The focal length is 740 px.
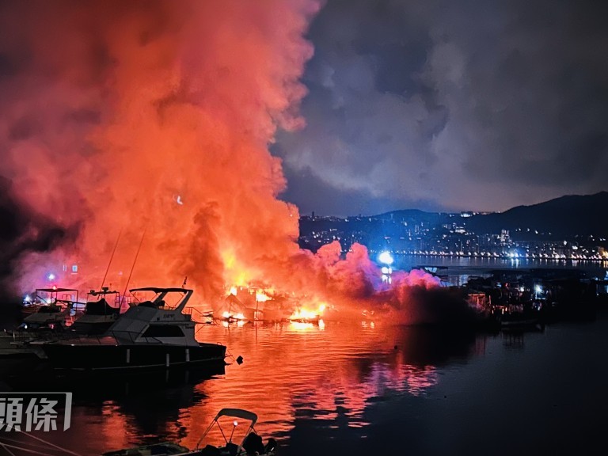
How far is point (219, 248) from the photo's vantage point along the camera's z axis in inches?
3050

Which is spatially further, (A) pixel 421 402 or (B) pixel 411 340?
(B) pixel 411 340

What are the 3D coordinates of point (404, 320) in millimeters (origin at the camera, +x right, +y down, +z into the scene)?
(10646, 9824, 78445)

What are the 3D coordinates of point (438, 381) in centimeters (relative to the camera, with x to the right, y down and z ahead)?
(820, 938, 4515)

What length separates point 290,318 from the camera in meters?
77.1

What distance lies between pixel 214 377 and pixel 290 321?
111 feet

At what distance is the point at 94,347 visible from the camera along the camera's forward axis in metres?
42.1

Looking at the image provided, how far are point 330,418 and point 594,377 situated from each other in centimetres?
2493

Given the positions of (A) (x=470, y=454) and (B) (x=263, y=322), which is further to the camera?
(B) (x=263, y=322)

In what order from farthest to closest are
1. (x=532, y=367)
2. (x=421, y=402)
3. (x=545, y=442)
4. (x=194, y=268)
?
(x=194, y=268) > (x=532, y=367) > (x=421, y=402) > (x=545, y=442)

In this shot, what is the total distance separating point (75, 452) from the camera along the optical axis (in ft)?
85.4

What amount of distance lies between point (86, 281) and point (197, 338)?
24144 millimetres

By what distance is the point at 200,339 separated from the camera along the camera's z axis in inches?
2367

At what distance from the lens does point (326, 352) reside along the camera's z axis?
5475cm

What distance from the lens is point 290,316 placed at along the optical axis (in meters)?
77.5

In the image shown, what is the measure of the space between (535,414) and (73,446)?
22875mm

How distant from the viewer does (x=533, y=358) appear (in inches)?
2285

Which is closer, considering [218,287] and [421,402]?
[421,402]

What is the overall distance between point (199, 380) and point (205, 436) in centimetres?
1396

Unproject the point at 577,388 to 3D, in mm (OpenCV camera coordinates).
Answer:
(16857, 9890, 45642)

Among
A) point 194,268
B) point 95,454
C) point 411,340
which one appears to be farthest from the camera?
point 194,268

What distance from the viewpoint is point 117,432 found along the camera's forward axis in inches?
1160

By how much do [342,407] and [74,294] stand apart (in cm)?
4854
